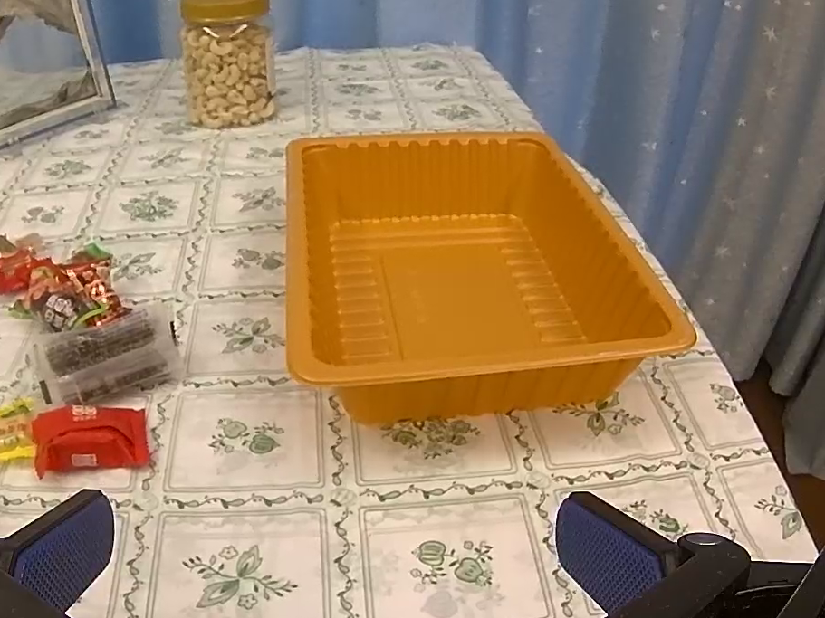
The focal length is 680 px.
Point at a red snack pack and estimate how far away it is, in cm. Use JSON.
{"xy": [72, 437], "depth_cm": 34.1}
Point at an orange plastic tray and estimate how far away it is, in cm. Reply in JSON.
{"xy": [460, 274], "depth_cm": 48.3}
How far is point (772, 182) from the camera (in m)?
1.128
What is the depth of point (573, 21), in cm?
96.1
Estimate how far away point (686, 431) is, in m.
0.359
